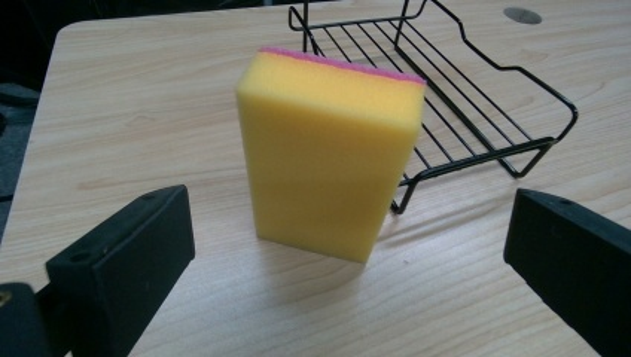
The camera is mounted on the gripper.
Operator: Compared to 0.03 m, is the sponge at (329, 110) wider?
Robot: yes
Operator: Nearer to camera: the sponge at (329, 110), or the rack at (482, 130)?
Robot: the sponge
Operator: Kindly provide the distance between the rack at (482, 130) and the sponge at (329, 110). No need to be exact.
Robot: 22 cm
